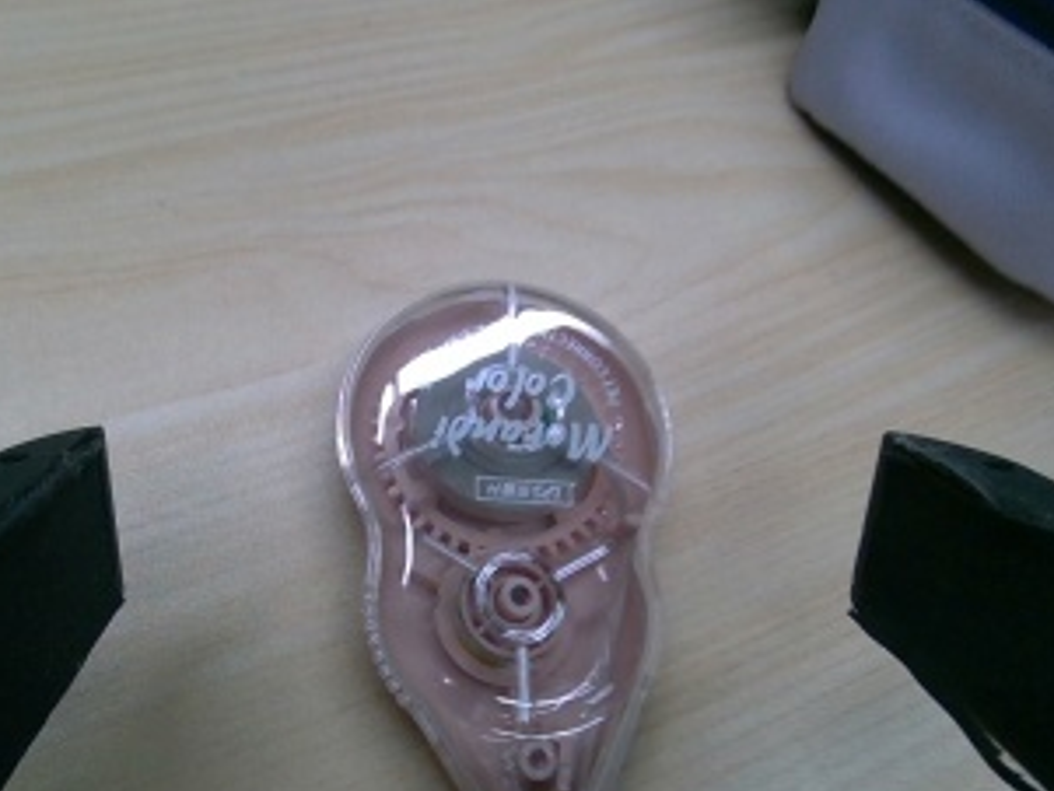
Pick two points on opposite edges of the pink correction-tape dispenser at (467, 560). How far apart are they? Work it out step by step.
Physical size ≈ 3.9 cm
Endpoints: (369, 560), (646, 560)
Size in the image = 646 - 369 = 277 px
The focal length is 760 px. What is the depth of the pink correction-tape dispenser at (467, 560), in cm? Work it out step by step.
Depth = focal length × physical size / size in the image = 760 × 3.9 / 277 = 10.7 cm
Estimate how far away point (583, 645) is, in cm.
10.0
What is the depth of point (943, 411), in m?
0.14
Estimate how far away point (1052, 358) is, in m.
0.15
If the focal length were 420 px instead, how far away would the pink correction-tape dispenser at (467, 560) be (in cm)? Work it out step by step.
Depth = focal length × physical size / size in the image = 420 × 3.9 / 277 = 5.9 cm
